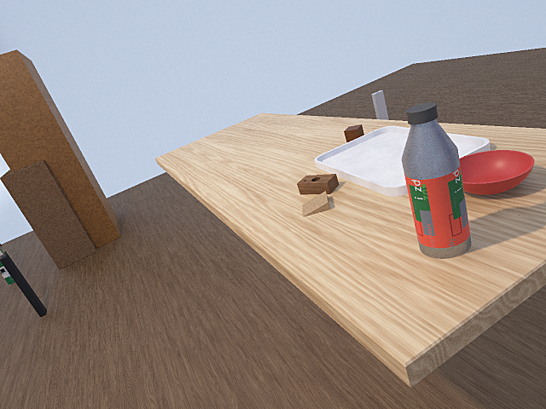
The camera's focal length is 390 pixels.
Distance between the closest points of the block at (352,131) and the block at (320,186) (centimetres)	22.2 centimeters
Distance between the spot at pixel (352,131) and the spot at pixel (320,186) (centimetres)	26.4 centimeters
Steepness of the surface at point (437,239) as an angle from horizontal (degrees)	90 deg
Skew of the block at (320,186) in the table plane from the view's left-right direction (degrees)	36 deg
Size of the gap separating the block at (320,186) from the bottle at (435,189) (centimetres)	24.1 centimeters
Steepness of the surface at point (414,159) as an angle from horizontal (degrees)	65 deg
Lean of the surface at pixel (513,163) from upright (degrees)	36 deg
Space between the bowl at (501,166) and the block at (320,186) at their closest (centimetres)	20.2 centimeters
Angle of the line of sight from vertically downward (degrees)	68 deg
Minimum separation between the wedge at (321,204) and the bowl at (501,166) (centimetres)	18.4 centimeters
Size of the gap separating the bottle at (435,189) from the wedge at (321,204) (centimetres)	19.0 centimeters
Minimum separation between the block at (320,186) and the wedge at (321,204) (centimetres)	1.5 centimeters
